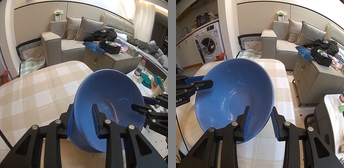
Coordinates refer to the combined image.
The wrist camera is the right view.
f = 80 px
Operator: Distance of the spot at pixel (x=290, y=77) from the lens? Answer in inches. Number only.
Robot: 42.0
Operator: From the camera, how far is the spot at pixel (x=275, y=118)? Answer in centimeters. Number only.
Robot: 8.8
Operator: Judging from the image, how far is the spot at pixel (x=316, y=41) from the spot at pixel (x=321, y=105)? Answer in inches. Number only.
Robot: 41.0
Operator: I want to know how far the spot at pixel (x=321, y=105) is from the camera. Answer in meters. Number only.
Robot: 0.417
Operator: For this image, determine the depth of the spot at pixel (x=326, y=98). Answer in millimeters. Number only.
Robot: 397
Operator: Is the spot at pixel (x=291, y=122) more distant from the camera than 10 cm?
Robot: yes
